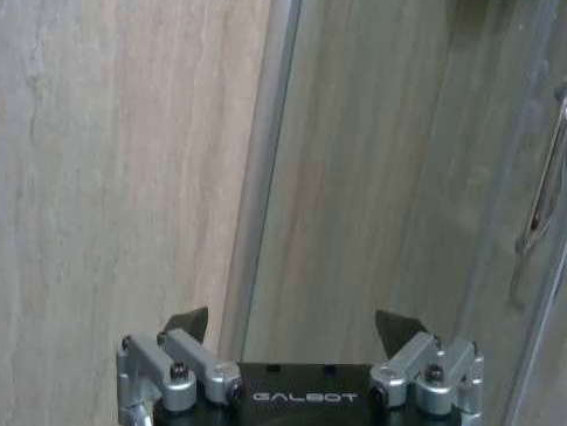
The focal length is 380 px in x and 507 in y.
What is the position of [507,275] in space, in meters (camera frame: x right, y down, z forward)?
(0.266, 0.055, 0.463)

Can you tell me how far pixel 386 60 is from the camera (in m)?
0.54

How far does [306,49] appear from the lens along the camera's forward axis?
2.052 feet

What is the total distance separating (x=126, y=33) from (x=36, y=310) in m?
0.29

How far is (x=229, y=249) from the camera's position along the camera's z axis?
0.71 meters

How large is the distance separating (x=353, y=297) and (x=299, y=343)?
127mm

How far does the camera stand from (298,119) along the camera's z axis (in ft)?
2.11

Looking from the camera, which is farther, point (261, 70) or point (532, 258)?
point (261, 70)

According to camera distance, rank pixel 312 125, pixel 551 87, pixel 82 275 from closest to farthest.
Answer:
pixel 551 87 → pixel 82 275 → pixel 312 125

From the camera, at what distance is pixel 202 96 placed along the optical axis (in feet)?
1.90

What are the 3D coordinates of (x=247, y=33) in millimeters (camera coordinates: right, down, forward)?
(-59, -218, 610)

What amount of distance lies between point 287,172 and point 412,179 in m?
0.22

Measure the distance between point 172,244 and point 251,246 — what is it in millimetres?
149

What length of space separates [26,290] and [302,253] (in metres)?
0.40

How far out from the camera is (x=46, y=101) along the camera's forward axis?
42.9 centimetres

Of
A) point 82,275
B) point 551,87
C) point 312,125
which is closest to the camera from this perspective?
point 551,87

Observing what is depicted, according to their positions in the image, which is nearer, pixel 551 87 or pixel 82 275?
pixel 551 87

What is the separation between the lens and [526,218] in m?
0.44

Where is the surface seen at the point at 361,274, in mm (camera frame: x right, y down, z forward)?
(117, 68, 581)

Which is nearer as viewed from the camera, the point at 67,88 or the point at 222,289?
the point at 67,88

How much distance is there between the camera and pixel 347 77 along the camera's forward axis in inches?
22.87

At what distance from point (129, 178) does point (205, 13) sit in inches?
8.18

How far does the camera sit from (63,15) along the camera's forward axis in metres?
0.42
